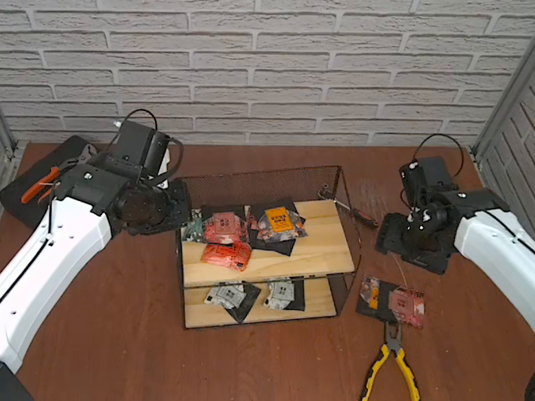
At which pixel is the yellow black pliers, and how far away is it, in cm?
(392, 330), 92.3 cm
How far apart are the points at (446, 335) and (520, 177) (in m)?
0.433
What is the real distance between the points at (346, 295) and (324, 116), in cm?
48.6
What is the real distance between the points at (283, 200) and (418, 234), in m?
0.255
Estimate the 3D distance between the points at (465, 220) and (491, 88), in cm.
68.4
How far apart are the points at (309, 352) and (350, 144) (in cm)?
56.8
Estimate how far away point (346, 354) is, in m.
0.904
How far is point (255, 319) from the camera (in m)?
0.941
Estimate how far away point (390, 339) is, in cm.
90.9
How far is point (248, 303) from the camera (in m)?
0.947
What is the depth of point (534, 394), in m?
0.494
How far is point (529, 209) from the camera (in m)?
1.085
